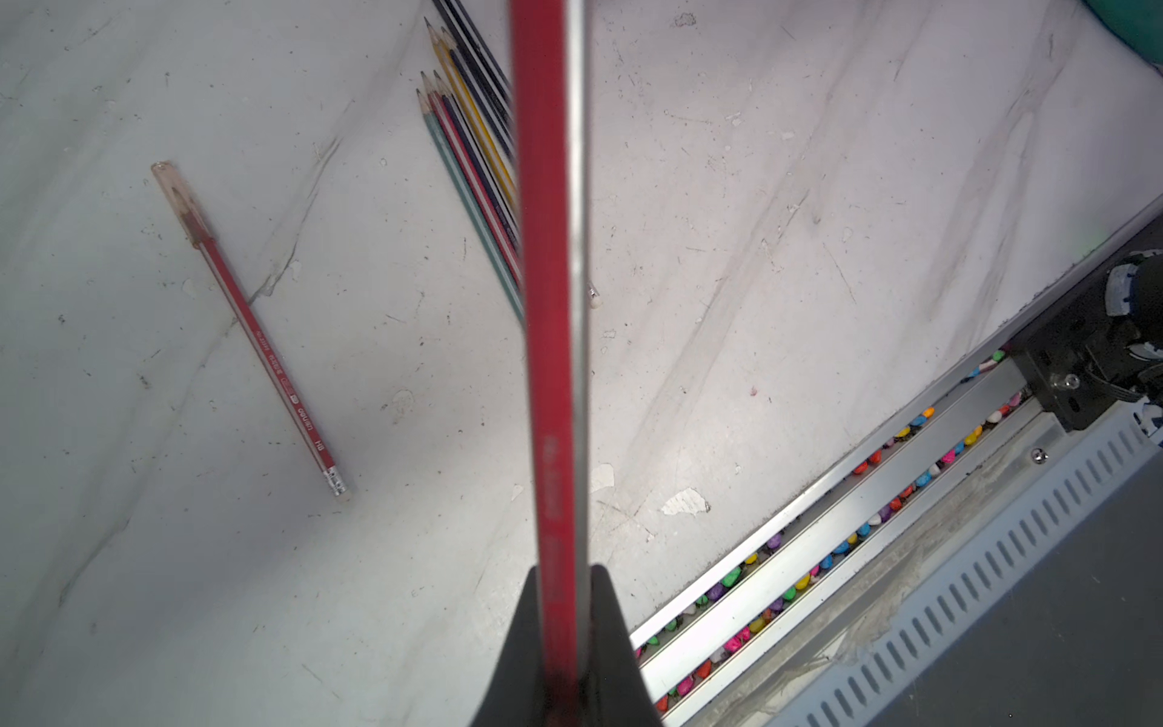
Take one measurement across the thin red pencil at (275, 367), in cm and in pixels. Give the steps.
Actual size ≈ 20.3 cm
Edge pixels: (160, 162), (345, 492)
Apparent size = √((345 − 160)² + (492 − 162)²) = 378 px
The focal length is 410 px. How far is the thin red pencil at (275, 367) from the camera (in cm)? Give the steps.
Distance = focal length × actual size ÷ apparent size = 410 × 20.3 ÷ 378 = 22.0 cm
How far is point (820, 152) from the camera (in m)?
0.277
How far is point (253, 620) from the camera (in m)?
0.219
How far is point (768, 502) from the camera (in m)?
0.254
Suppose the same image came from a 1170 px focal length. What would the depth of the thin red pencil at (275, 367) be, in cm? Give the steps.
Distance = focal length × actual size ÷ apparent size = 1170 × 20.3 ÷ 378 = 62.8 cm
